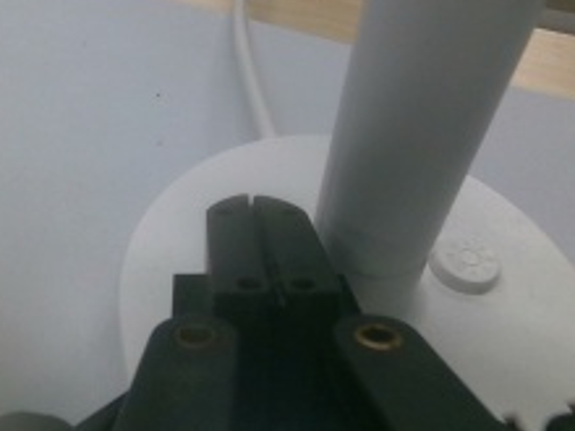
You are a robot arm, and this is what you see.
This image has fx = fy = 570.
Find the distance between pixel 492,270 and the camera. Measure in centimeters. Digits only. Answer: 12.6
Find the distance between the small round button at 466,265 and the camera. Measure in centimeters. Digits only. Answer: 12.6
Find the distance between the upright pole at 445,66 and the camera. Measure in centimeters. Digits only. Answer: 7.5
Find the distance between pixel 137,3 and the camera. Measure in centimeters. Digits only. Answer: 26.0
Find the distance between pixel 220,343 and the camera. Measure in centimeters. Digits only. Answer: 6.4
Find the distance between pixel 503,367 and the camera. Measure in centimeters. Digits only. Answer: 11.3
